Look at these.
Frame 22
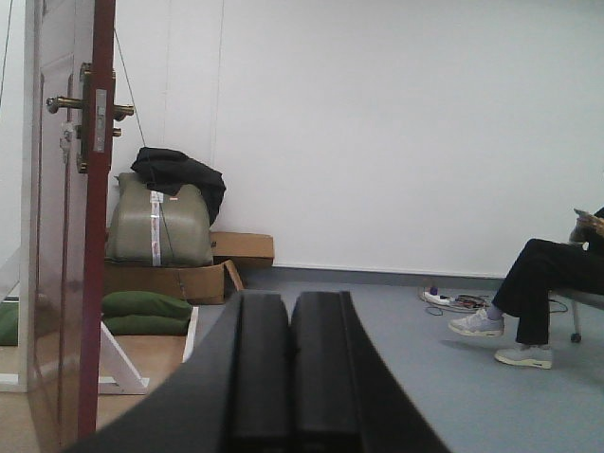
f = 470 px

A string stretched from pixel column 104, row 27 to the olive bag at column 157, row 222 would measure 1.99 m.
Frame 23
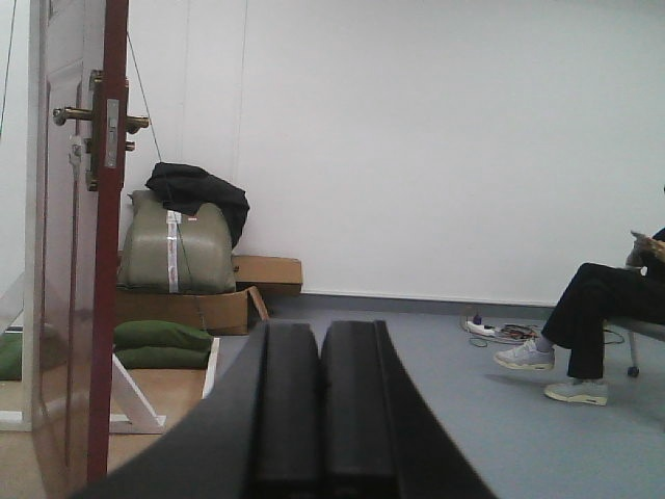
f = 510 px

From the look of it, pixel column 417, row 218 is 3.50 m from the camera.
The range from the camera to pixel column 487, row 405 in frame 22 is 2.06 m.
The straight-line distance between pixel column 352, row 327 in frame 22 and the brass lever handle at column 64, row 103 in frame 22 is 0.99 m.
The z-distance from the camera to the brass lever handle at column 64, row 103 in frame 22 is 0.92 m.
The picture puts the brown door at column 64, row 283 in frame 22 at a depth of 1.13 m.
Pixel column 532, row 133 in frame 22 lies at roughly 3.62 m from the camera.
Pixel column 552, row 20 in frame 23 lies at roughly 3.43 m from the camera.
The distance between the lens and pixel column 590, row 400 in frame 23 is 2.42 m.
